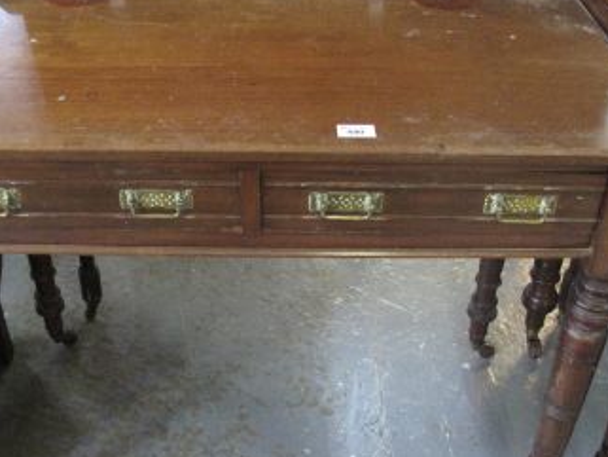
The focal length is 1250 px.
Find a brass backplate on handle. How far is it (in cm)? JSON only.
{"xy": [521, 207], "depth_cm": 155.9}
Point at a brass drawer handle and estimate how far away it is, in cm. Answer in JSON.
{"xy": [345, 205], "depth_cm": 157.1}
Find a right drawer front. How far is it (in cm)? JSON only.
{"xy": [434, 205], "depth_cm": 156.6}
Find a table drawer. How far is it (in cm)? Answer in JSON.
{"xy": [74, 201], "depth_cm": 157.7}
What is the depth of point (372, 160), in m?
1.50
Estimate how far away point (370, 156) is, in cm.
149.6
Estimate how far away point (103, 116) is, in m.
1.55
